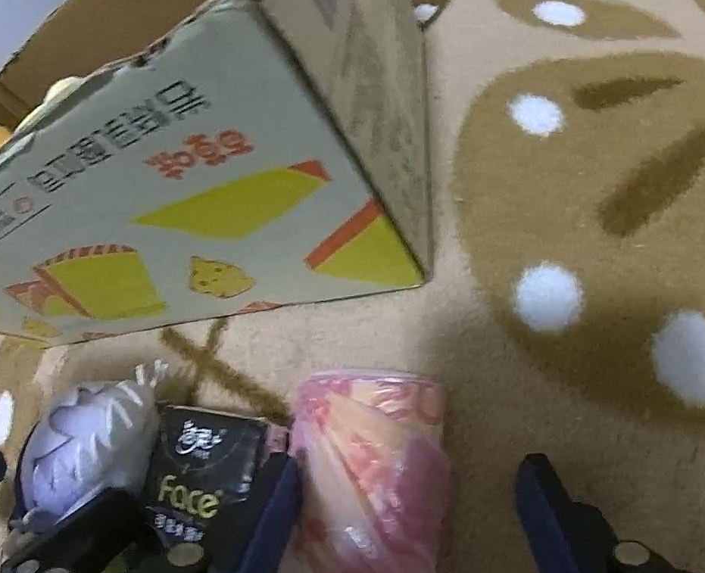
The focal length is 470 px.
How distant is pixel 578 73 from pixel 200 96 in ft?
0.516

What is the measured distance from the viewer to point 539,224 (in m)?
0.142

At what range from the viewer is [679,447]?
0.096 metres

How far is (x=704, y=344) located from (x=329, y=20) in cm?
12.8

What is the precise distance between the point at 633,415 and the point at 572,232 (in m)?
0.061

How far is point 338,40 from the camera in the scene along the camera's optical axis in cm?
9.3

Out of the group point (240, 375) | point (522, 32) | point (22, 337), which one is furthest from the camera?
point (22, 337)

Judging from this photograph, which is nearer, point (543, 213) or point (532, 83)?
point (543, 213)

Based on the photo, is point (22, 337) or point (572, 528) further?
point (22, 337)

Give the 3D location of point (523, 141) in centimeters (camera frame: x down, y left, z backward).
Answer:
(-5.5, -6.1, -15.9)

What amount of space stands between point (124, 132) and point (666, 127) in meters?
0.172

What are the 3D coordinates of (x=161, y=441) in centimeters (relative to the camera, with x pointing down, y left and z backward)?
(4.8, 6.4, -13.8)

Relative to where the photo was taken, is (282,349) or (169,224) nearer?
(169,224)

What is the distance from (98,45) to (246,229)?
0.604 ft

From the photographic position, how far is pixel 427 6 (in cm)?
22.6

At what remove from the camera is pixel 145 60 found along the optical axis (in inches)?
2.76

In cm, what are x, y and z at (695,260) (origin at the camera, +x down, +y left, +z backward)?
(-1.1, -10.4, -11.5)

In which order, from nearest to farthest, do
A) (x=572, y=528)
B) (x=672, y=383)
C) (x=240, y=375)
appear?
(x=572, y=528) < (x=672, y=383) < (x=240, y=375)

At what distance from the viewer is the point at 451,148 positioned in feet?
0.557

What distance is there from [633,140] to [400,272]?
99 mm

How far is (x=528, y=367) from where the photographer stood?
0.409ft

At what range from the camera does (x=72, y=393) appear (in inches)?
5.20

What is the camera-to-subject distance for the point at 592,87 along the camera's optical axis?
15.9 centimetres
